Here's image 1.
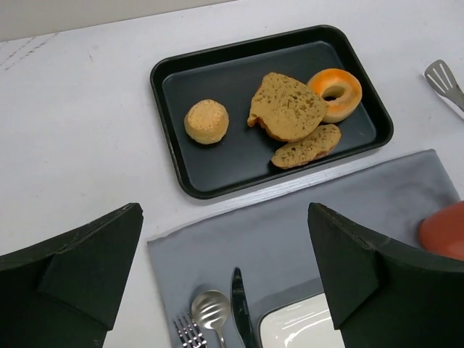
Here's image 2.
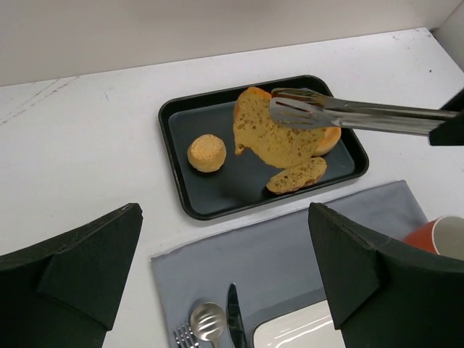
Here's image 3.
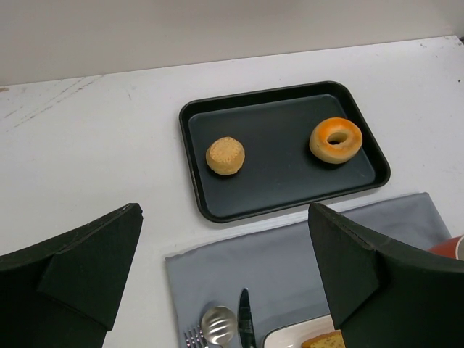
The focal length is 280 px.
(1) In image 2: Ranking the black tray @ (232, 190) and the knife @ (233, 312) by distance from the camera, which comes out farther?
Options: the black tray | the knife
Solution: the black tray
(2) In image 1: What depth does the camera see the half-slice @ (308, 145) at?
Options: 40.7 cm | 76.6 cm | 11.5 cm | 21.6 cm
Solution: 40.7 cm
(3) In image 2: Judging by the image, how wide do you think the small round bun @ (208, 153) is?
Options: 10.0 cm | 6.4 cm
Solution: 6.4 cm
